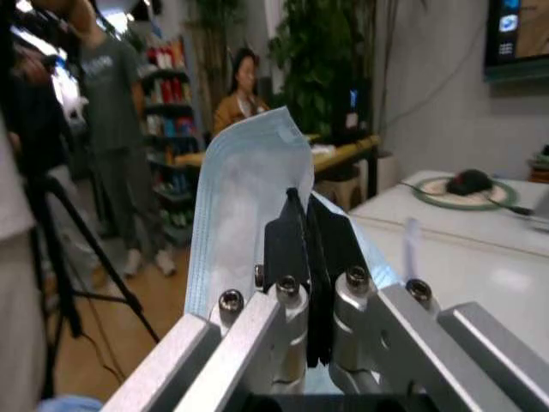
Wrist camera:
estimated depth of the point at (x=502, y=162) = 7 ft
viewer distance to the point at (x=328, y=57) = 8 ft
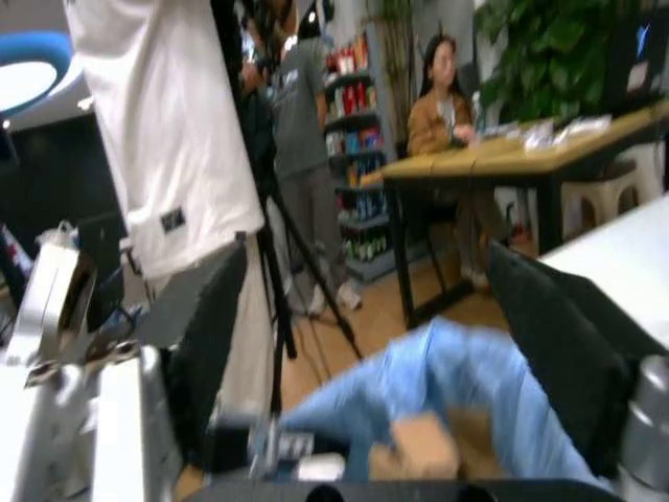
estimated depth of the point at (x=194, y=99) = 2 ft
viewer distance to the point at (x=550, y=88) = 7 ft
